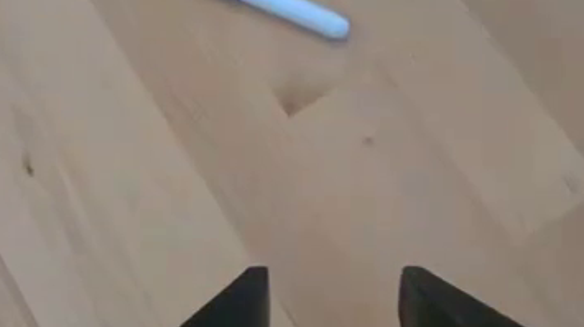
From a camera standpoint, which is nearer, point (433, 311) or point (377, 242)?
point (433, 311)

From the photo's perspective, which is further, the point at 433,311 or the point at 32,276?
the point at 32,276

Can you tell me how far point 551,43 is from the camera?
235 mm

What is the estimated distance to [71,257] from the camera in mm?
232

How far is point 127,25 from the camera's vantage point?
25.3cm

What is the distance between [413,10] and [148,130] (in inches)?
5.12

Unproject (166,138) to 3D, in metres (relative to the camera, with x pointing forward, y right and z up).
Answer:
(0.240, -0.055, 0.011)

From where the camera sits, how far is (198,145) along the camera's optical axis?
9.37 inches

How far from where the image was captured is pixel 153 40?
9.86 inches

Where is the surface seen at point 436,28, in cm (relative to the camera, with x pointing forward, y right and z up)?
(24.1, 6.4, 6.0)

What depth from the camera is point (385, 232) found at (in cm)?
22.3

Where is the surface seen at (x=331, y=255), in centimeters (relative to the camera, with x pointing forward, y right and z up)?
(22.3, 1.7, -3.9)

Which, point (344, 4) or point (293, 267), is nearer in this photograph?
point (293, 267)

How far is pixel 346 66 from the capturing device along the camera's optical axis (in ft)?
0.789

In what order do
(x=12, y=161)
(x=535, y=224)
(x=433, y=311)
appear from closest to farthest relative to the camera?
(x=433, y=311) < (x=535, y=224) < (x=12, y=161)

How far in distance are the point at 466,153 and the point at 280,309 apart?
0.337ft

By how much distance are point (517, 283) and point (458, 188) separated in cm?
4.6

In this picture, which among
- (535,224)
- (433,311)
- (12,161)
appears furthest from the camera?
(12,161)

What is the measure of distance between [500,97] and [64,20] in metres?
0.202

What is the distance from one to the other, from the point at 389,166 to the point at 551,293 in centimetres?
8.4

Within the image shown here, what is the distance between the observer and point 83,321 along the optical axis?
0.225 metres

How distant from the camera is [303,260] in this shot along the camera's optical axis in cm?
22.3

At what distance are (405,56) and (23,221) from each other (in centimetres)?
18.4
